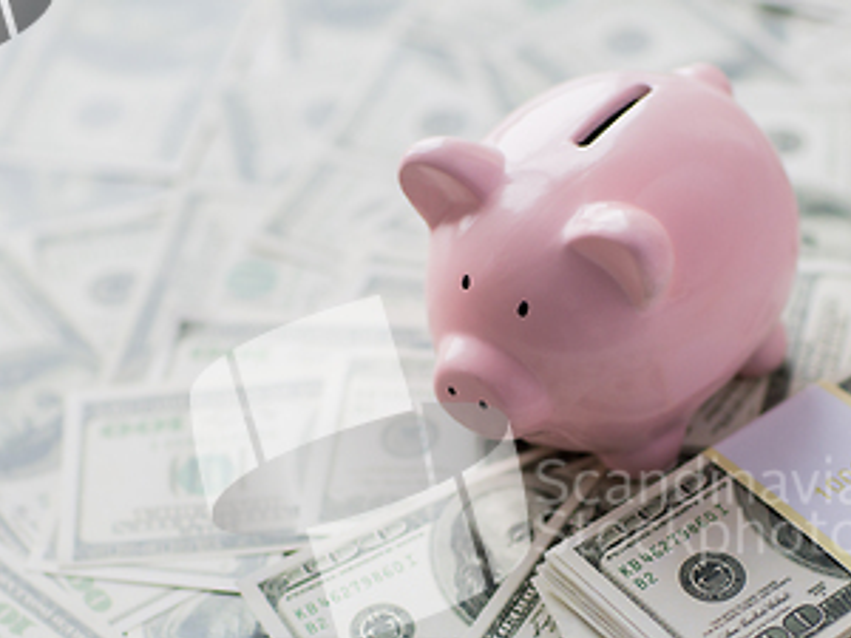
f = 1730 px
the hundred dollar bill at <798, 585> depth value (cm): 43.2
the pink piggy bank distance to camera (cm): 39.5
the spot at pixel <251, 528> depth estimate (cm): 48.4
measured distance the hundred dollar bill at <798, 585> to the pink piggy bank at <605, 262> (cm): 9.8
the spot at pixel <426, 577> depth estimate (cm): 46.7
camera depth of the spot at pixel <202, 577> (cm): 47.4
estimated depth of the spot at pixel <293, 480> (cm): 49.1
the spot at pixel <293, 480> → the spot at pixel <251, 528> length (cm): 1.9
